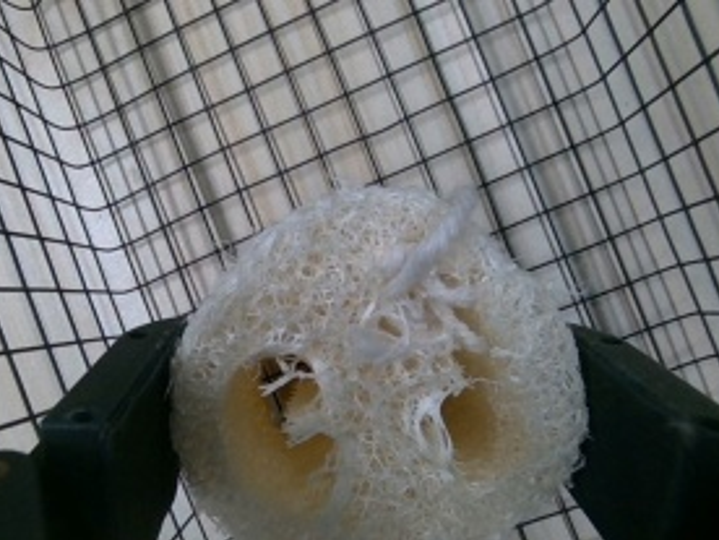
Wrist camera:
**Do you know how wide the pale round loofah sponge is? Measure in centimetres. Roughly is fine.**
To grasp the pale round loofah sponge, the gripper must open about 5 centimetres.

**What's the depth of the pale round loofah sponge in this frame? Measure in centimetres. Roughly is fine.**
Measured from the camera, the pale round loofah sponge is 7 centimetres away.

